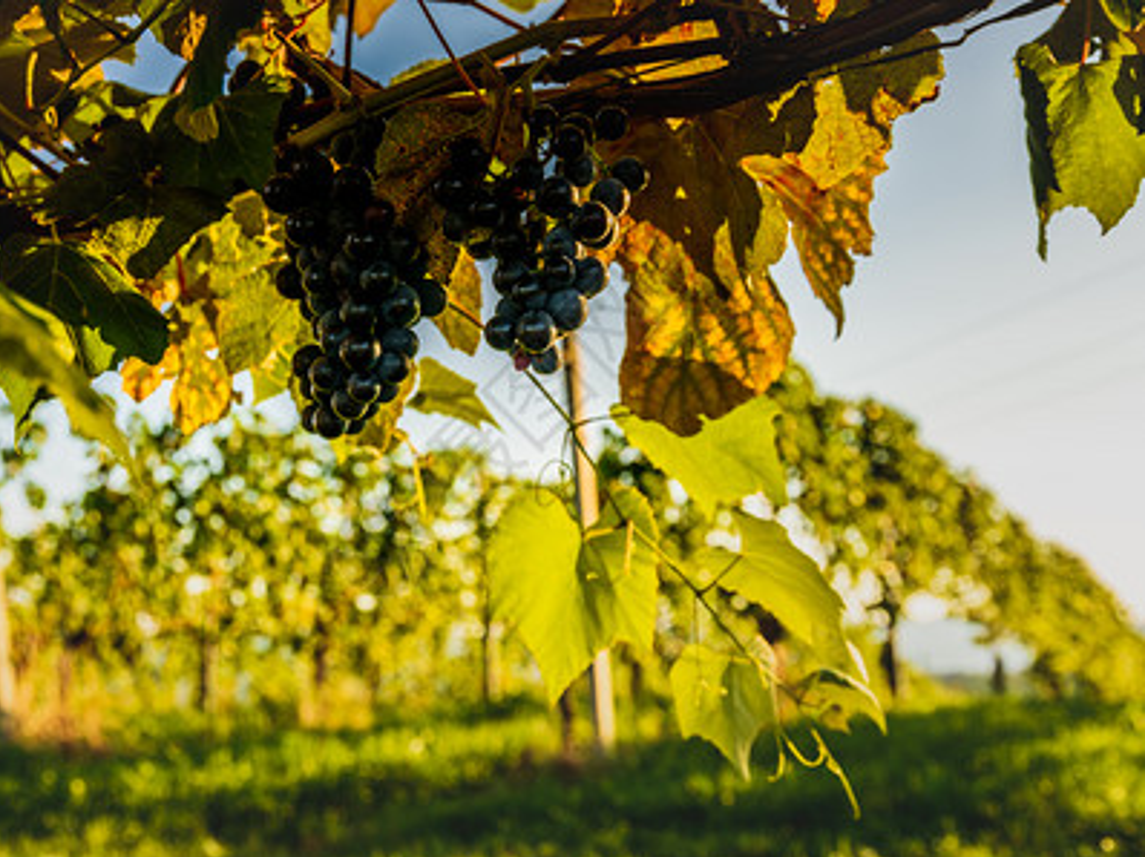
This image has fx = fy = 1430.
Input: Planning a pinch grasp on the dark purple grape bunch seen at (349, 283): how wide is it?
Output: 7.8 centimeters wide.
Input: Looking at the picture, what's the actual width of the green grape leaf seen at (565, 588)?
Output: About 9.5 centimeters.
Input: What's your best estimate of how long the dark purple grape bunch seen at (349, 283) is?
Output: Looks like 14.3 centimeters.
Input: check: width of the sunlit leaf seen at (694, 335) < 4.4 centimeters?
Output: no
